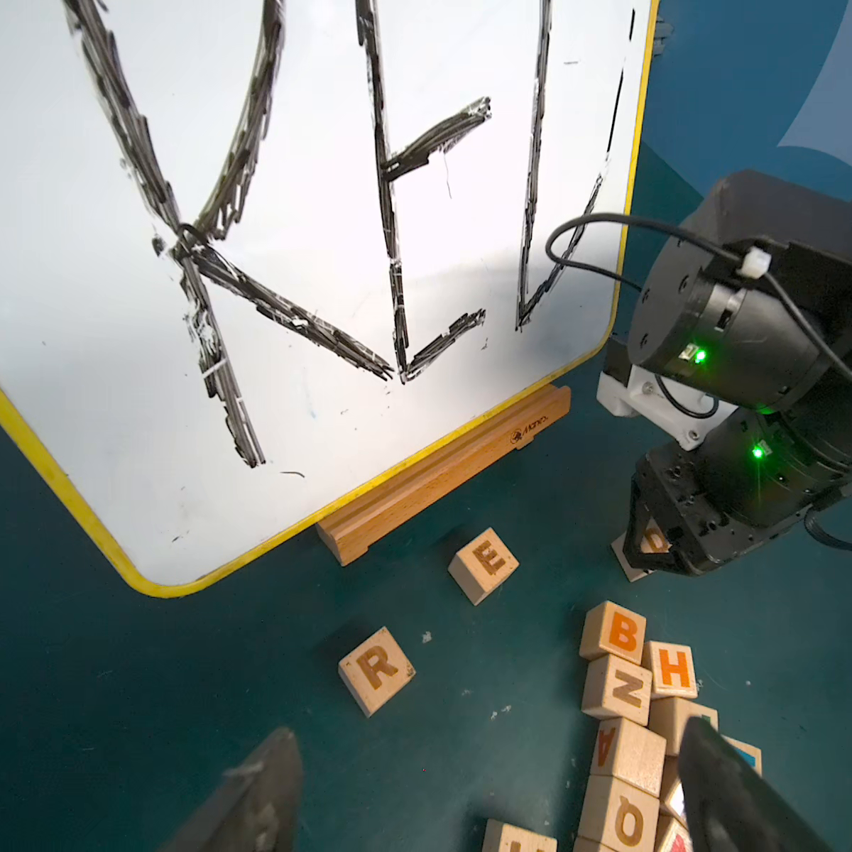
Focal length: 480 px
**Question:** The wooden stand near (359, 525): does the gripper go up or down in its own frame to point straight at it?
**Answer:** Move the gripper down.

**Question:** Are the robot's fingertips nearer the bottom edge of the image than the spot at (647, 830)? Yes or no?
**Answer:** No.

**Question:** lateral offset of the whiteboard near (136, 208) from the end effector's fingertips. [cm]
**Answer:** 11.0 centimeters left, roughly.

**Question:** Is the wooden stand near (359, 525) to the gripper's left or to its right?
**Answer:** The answer is left.

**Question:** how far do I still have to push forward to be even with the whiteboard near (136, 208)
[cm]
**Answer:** Around 10.5 centimeters to go.

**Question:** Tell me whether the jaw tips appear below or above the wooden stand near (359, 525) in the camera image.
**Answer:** The jaw tips appear below the wooden stand near (359, 525) in the camera image.

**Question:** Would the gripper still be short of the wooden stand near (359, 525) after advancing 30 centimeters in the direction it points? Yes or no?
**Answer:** no

